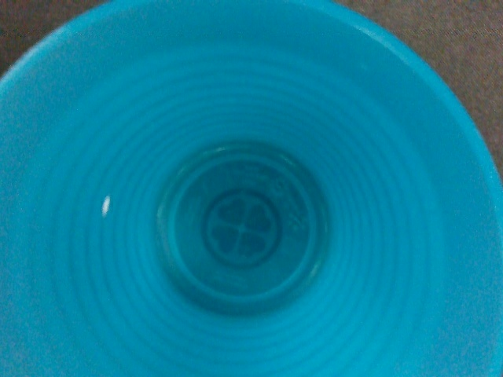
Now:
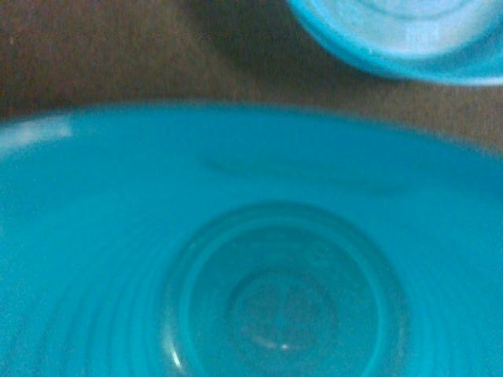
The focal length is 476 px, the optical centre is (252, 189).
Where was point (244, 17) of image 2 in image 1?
out of view
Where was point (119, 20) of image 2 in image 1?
out of view
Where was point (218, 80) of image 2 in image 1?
out of view
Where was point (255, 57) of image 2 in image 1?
out of view
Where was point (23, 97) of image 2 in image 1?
out of view
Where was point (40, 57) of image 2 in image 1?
out of view
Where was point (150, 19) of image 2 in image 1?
out of view
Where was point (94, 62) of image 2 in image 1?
out of view
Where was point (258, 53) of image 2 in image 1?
out of view
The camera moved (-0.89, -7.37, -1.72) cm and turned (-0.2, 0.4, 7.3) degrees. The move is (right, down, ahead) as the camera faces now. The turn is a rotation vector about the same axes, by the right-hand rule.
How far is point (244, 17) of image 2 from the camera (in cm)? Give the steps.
Same point in image 1: out of view, so can't triangulate
Depth ≈ 15.9 cm
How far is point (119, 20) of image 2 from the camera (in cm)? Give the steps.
Same point in image 1: out of view, so can't triangulate
Depth ≈ 15.9 cm
